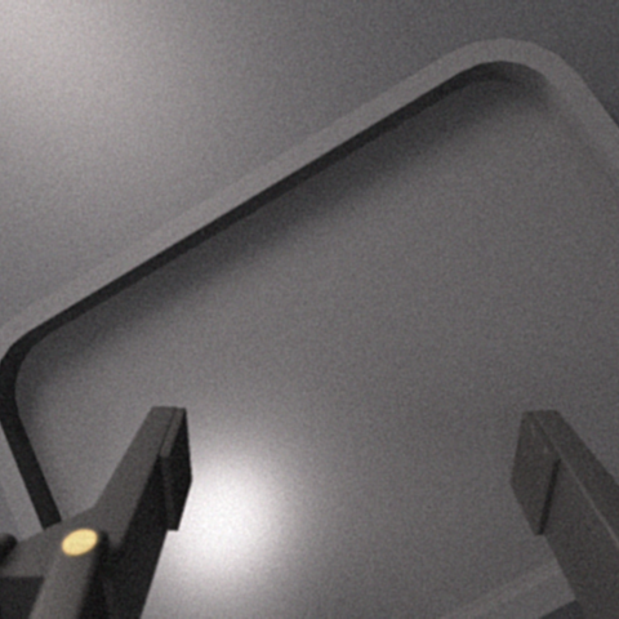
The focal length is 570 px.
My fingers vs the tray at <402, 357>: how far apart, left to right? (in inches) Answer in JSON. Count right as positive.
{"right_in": 0.5}
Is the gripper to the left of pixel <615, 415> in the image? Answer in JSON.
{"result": true}
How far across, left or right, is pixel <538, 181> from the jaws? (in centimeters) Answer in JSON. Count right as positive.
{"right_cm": 4.8}
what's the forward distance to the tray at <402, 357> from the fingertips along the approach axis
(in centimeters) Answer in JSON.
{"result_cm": 2.3}
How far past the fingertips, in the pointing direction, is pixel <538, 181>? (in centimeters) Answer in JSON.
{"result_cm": 4.2}
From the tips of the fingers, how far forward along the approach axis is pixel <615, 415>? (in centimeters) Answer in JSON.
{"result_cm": 0.9}
